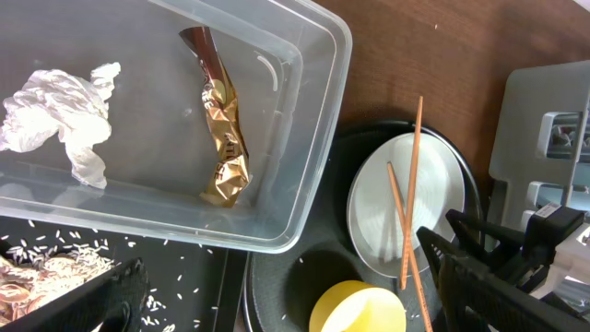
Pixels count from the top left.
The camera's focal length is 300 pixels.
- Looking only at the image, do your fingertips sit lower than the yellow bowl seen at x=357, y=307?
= no
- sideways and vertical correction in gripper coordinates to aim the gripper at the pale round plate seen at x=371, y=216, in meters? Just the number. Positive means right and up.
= (0.097, -0.150)
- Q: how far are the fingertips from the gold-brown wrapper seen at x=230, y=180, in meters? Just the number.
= 0.192
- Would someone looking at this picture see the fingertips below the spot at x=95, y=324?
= no
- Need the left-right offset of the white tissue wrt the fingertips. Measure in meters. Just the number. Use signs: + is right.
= -0.167
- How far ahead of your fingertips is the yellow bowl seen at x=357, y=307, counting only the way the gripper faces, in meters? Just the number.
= 0.194
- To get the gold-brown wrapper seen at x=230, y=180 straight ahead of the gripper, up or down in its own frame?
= down
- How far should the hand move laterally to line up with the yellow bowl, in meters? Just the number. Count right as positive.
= 0.080
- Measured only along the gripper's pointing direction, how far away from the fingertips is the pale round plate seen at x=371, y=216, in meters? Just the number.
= 0.242
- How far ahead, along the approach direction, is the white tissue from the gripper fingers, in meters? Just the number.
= 0.137
